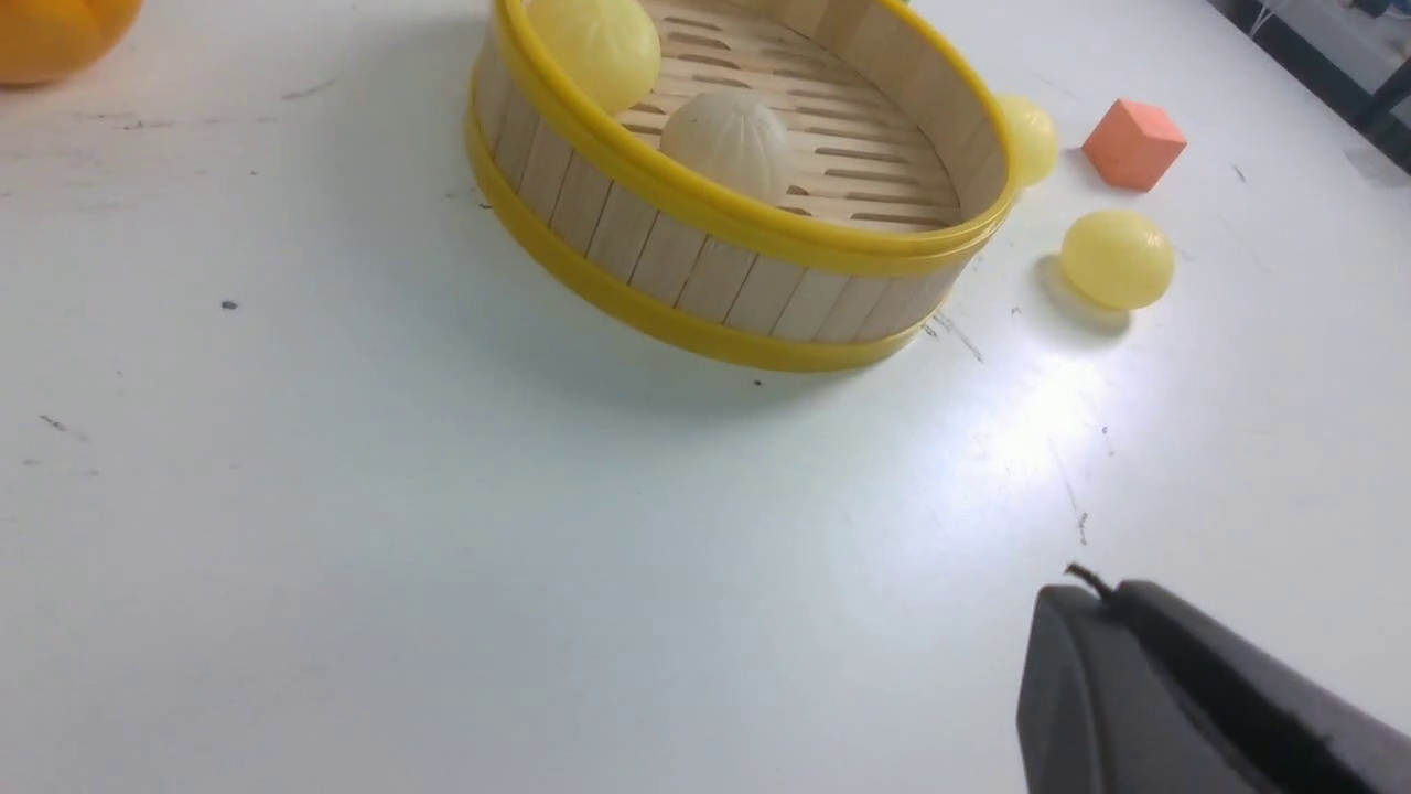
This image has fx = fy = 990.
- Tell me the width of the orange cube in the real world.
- About 4.6 cm, judging by the image.
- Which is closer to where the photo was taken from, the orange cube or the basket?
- The basket is nearer.
